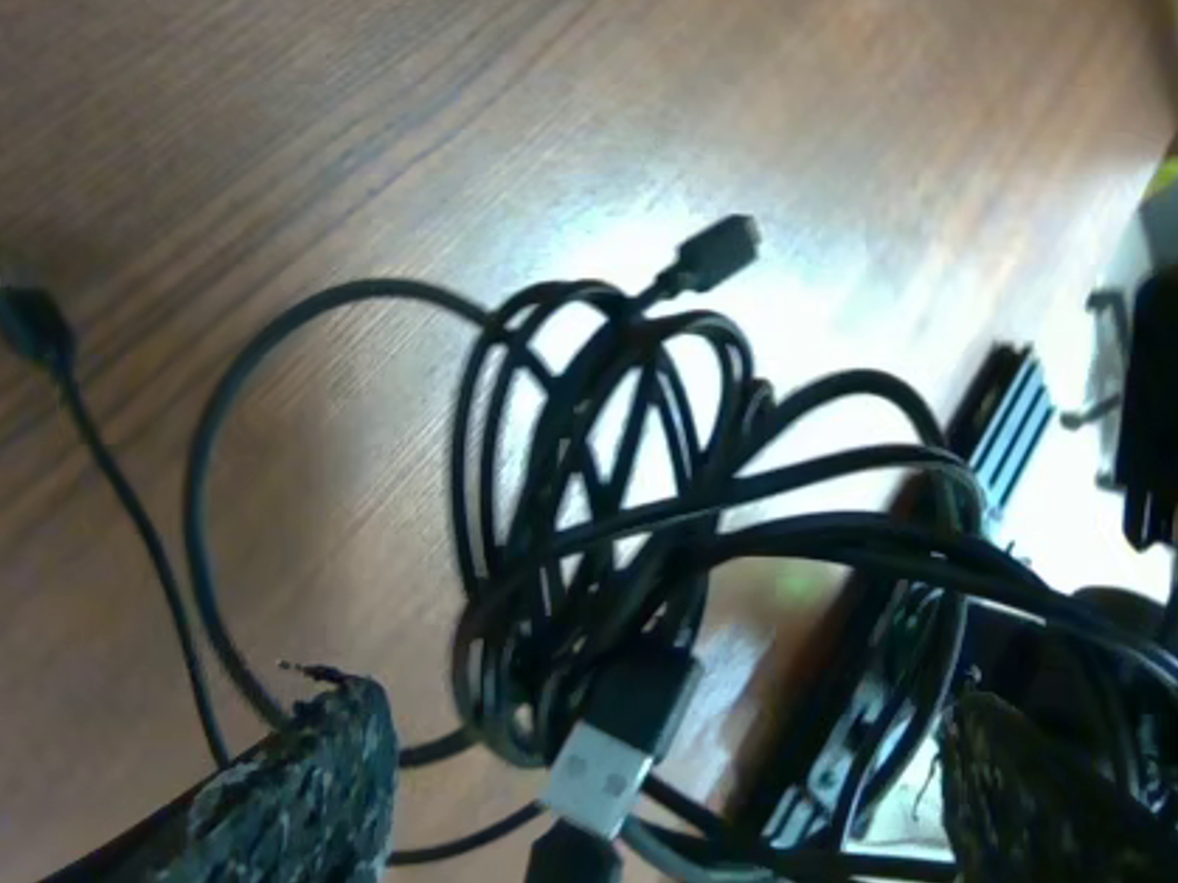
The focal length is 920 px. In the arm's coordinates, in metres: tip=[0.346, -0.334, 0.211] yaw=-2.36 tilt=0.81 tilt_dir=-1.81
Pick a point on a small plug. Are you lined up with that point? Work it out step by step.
Small plug: pixel (21, 307)
Going straight down, the gripper lands at: (166, 484)
Error right in the image ≈ -0.033 m
Error up in the image ≈ 0.048 m
Image right, in the arm's axes = (cos(yaw), sin(yaw)) = (cos(-2.36), sin(-2.36)) = (-0.710, -0.704)
Image up, in the arm's axes = (-sin(yaw), cos(yaw)) = (0.704, -0.710)
Move = error right × image right + error up × image up = -0.033 × (-0.710, -0.704) + 0.048 × (0.704, -0.710) = (0.057, -0.011) m
Goal = tip + move = (0.346, -0.334) + (0.057, -0.011) = (0.403, -0.345) m
Length of the move = √(0.057² + (-0.011)²) = 0.058 m
Lined up (within 0.02 m)? 0.058 ≥ 0.02, so no
